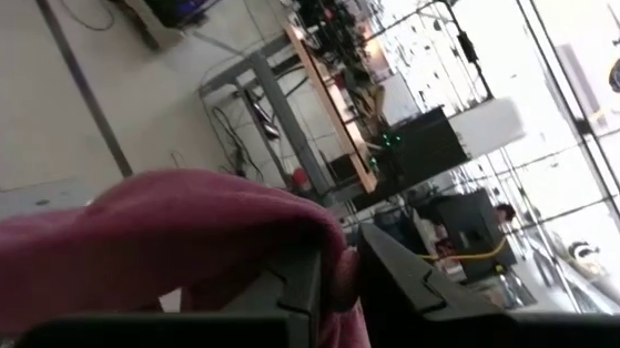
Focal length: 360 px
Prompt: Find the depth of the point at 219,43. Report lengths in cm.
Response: About 323.1 centimeters

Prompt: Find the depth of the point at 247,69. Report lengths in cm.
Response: About 248.2 centimeters

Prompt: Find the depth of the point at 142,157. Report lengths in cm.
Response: About 170.5 centimeters

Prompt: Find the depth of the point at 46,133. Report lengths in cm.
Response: About 128.3 centimeters

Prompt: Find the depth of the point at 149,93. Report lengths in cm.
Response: About 199.5 centimeters

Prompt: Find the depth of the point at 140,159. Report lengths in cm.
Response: About 168.5 centimeters

